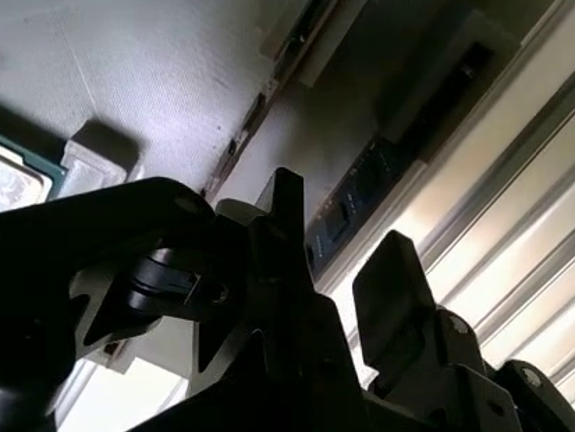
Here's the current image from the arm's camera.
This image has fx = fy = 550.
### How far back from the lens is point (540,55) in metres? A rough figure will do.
Maybe 0.15 m.

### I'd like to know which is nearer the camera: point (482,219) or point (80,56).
The nearer one is point (80,56).

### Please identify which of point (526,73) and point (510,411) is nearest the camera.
Point (510,411).

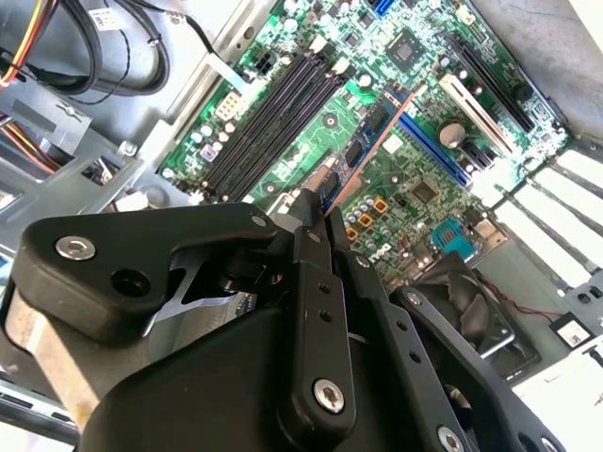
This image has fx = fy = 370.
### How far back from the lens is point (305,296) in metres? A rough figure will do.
Maybe 0.09 m.

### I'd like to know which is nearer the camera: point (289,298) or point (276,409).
The nearer one is point (276,409).

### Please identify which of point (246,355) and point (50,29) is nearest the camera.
Point (246,355).

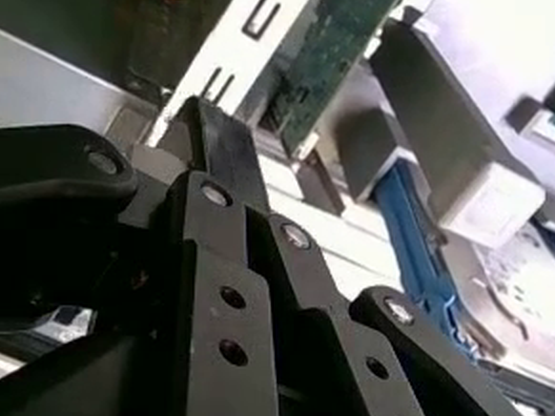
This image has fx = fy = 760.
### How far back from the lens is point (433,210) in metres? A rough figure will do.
Maybe 0.27 m.

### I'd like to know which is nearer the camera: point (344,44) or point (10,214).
The nearer one is point (10,214).

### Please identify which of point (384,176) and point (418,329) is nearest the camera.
Point (418,329).

